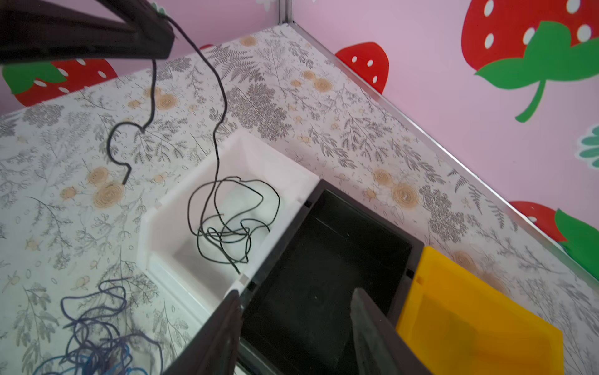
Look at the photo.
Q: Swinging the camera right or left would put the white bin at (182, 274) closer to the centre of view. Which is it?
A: left
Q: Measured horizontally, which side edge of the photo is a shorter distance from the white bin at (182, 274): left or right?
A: left
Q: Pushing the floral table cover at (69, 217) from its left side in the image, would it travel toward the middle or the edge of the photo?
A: the middle
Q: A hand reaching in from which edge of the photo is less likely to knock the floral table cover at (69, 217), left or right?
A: right
